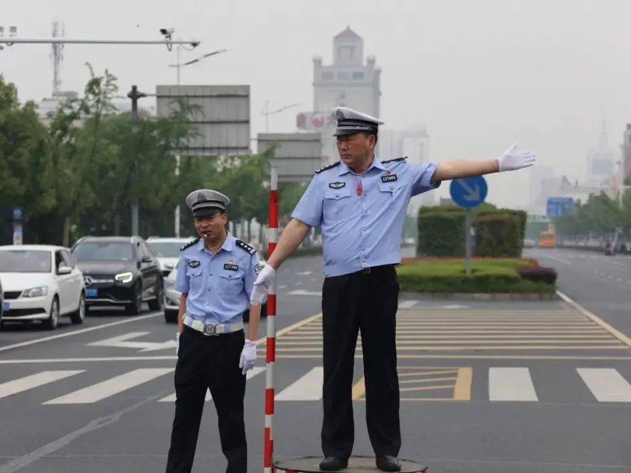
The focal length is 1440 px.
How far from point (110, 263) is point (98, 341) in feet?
27.7

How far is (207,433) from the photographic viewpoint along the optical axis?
36.0ft

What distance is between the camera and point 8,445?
10.3 metres

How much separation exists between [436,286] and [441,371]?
72.6ft

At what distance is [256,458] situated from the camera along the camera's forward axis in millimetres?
9763

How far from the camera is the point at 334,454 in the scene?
7110 millimetres

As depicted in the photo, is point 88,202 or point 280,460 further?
point 88,202

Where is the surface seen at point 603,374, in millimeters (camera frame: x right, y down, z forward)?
(3134, 1497, 15683)

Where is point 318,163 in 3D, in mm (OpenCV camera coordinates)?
(141, -3464, 68690)

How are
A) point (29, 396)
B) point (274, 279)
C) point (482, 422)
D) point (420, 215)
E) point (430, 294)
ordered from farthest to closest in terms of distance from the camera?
point (420, 215) > point (430, 294) > point (29, 396) > point (482, 422) > point (274, 279)

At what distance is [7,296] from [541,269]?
19.3 m

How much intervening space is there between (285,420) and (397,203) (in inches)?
187

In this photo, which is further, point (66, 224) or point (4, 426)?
point (66, 224)

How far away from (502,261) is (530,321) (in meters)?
25.0

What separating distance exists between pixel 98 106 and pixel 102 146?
1.55 m

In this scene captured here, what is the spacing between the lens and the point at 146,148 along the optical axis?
2050 inches

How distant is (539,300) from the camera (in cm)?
3660

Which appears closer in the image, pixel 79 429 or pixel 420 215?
pixel 79 429

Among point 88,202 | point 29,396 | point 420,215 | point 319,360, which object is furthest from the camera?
point 420,215

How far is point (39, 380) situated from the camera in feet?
49.9

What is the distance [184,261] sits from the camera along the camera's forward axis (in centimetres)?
811

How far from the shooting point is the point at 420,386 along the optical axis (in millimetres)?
14522

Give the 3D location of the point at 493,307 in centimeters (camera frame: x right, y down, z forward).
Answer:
(401, 160, 3237)
